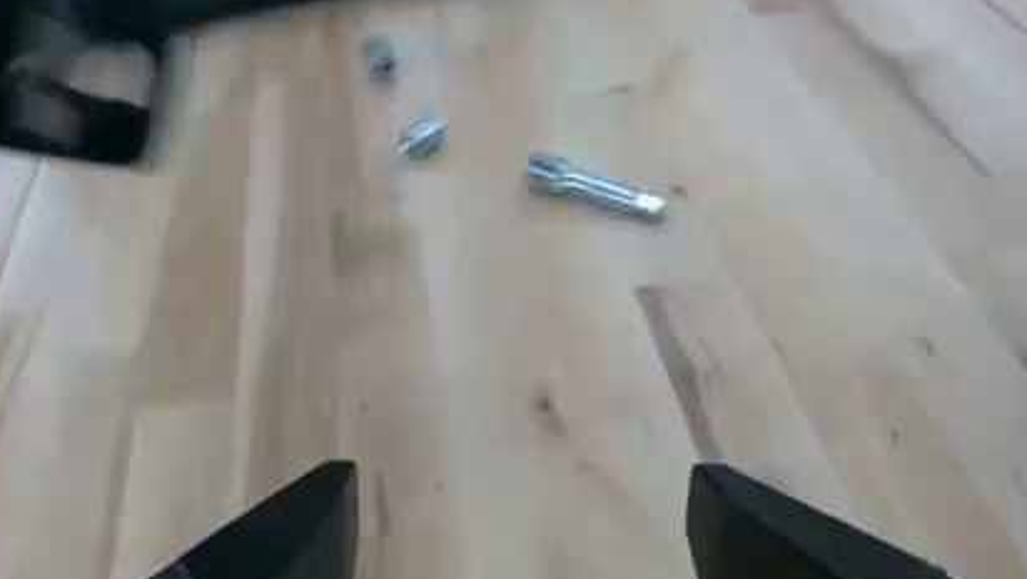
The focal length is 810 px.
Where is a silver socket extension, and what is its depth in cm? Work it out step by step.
Pixel: (557, 180)
Endpoints: (528, 168), (665, 214)
Span in the image = sqrt((665 - 528)^2 + (214 - 168)^2) = 145 px
Actual span: about 7.1 cm
Distance = focal length * actual span / span in the image = 810 * 7.1 / 145 = 39.7 cm
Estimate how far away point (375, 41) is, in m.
0.51
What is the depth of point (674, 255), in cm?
36.4
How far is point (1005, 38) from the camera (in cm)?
44.0
